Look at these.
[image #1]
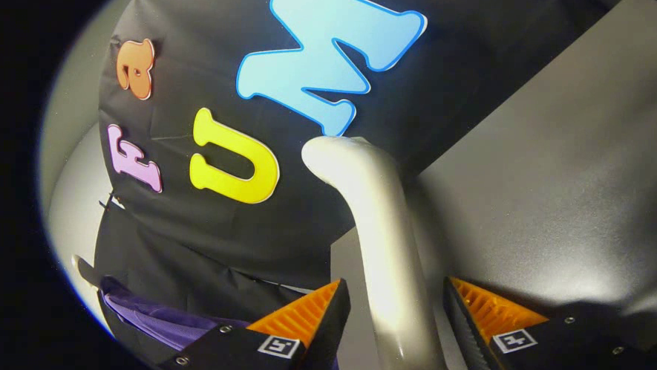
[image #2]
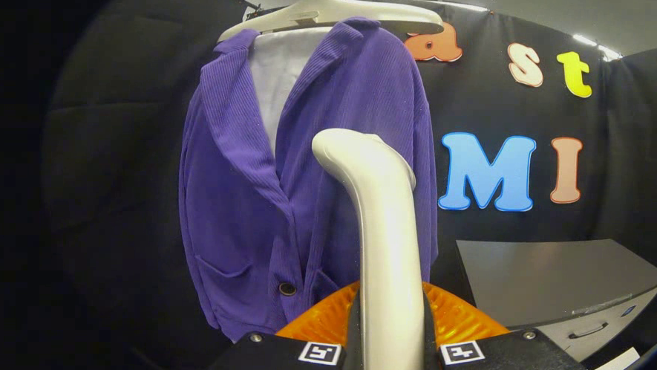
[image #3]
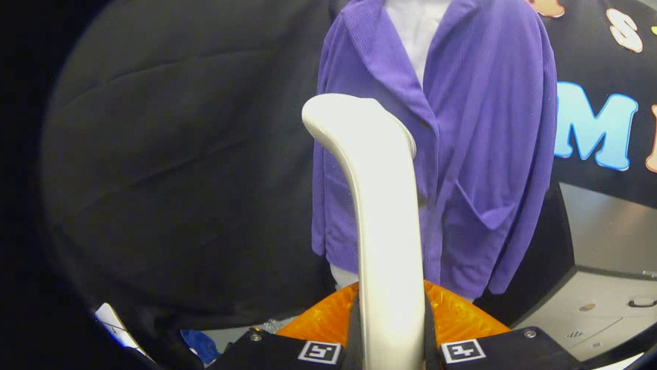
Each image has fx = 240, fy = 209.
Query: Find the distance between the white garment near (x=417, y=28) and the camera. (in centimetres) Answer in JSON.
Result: {"result_cm": 25.5}
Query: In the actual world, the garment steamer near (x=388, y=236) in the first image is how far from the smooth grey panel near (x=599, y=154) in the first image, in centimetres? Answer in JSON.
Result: {"result_cm": 13.9}
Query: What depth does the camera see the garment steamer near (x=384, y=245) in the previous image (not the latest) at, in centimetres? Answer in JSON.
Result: {"result_cm": 11.4}
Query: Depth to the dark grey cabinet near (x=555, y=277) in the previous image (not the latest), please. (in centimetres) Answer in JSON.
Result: {"result_cm": 26.0}
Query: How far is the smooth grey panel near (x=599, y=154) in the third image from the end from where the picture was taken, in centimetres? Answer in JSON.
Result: {"result_cm": 6.7}
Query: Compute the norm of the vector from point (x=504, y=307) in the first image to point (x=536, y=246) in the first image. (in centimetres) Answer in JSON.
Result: {"result_cm": 4.9}
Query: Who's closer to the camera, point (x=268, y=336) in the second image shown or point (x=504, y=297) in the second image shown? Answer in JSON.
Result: {"result": "point (x=268, y=336) in the second image shown"}
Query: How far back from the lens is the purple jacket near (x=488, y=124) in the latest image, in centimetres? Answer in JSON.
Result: {"result_cm": 23.9}
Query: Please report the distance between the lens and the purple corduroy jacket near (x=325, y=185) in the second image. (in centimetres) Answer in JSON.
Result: {"result_cm": 24.9}
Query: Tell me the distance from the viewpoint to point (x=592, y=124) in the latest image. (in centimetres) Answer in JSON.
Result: {"result_cm": 40.0}
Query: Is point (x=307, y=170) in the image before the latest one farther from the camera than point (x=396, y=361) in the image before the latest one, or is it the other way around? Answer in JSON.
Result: {"result": "point (x=307, y=170) in the image before the latest one"}
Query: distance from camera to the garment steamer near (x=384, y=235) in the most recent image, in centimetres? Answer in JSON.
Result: {"result_cm": 11.3}
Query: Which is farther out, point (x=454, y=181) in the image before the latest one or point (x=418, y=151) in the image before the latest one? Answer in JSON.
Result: {"result": "point (x=454, y=181) in the image before the latest one"}
